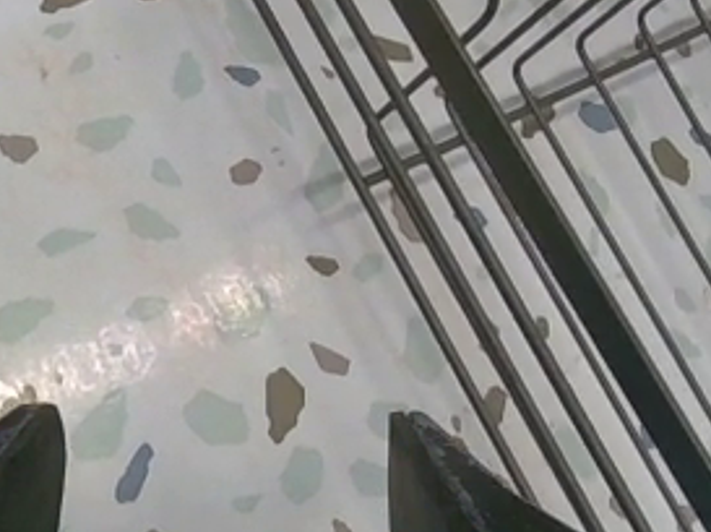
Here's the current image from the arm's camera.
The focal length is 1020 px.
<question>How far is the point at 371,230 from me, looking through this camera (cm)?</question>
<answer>31.2 centimetres.</answer>
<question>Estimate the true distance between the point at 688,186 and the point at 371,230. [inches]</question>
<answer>5.2 inches.</answer>
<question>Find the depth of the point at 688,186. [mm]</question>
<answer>374 millimetres.</answer>
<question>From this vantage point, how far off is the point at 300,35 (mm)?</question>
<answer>322 millimetres.</answer>
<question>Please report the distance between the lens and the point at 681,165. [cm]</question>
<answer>37.5 centimetres.</answer>
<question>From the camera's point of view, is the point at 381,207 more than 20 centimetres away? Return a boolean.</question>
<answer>True</answer>
